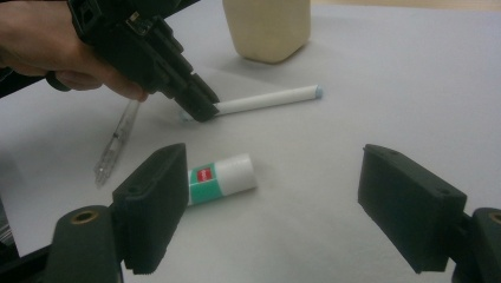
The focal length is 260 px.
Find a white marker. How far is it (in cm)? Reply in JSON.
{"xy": [310, 92], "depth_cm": 25.2}
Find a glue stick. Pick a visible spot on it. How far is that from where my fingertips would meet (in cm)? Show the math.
Where the fingertips would meet: at (270, 156), depth ≈ 11.2 cm
Glue stick: at (225, 177), depth ≈ 17.7 cm
Forward = object depth - fingertip depth = 17.7 - 11.2 = 6.5 cm
Right of the fingertips ≈ -2.6 cm
Down from the fingertips ≈ 1.8 cm
Straight-line distance = √(forward² + right² + down²) = √(6.5² + (-2.6)² + 1.8²) = 7.2 cm
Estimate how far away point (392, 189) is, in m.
0.081
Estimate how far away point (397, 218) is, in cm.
7.9
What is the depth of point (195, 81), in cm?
25.4
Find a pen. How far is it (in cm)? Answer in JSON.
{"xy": [103, 168], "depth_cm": 23.5}
